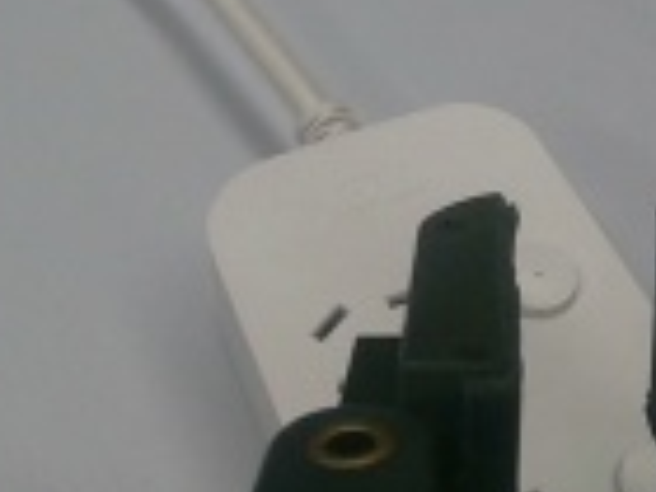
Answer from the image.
Depth reading at the spot at column 574, row 316?
A) 0.079 m
B) 0.171 m
C) 0.037 m
D) 0.370 m
Answer: B
Estimate the distance from the camera to the spot at column 395, row 171.
A) 0.191 m
B) 0.091 m
Answer: A
Would you say the spot at column 574, row 110 lies more than 0.097 m from where the camera is?
A) No
B) Yes
Answer: B
Find the depth of the spot at column 339, row 433.
A) 0.072 m
B) 0.044 m
Answer: A
Estimate the camera's range to the spot at column 119, row 400.
A) 0.201 m
B) 0.072 m
C) 0.102 m
D) 0.143 m
Answer: A
Less than 0.5 m between the lens and the spot at column 86, row 49?
A) Yes
B) No
Answer: A
